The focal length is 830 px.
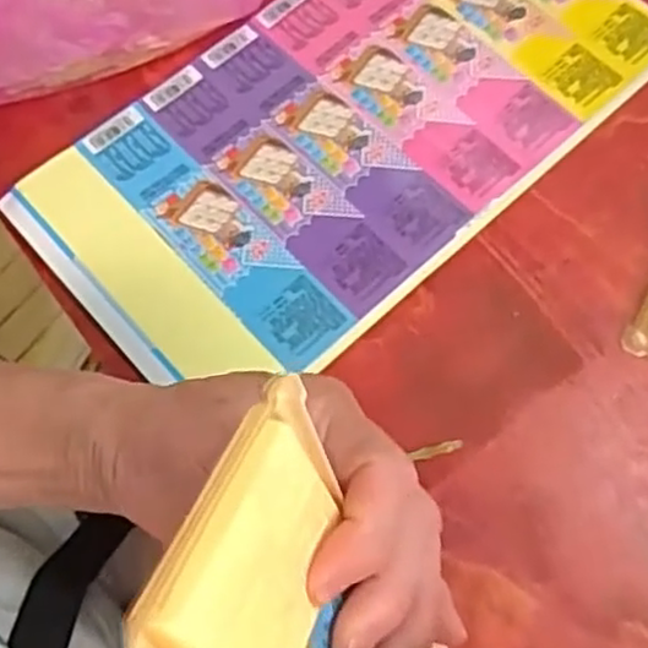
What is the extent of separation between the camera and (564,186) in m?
0.424

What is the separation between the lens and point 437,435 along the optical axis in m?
0.378

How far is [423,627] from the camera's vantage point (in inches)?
10.10

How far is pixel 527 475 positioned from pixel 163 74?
282 mm

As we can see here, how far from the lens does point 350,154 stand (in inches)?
16.89

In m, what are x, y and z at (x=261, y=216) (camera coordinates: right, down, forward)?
(-0.032, -0.055, 0.418)

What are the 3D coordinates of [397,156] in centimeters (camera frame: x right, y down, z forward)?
(3.7, -8.7, 42.9)

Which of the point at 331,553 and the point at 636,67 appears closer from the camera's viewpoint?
the point at 331,553

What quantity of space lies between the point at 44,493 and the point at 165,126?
0.703 ft

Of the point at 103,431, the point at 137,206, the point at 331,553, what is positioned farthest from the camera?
the point at 137,206

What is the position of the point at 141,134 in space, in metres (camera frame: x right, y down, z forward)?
(-0.097, -0.101, 0.434)

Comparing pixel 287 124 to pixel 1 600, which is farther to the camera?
pixel 287 124

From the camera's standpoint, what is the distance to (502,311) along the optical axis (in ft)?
1.316

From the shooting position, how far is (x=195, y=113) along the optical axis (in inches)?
17.34

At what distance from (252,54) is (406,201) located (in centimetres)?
12.5

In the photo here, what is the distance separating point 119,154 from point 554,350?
23.9 cm

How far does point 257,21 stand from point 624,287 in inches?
9.52

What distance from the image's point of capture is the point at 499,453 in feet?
1.232

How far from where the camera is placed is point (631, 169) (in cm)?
42.8

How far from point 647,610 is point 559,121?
239 mm

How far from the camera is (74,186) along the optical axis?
0.422 metres

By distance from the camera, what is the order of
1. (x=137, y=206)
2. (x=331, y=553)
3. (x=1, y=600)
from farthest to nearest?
(x=137, y=206)
(x=1, y=600)
(x=331, y=553)

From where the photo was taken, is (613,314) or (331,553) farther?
(613,314)
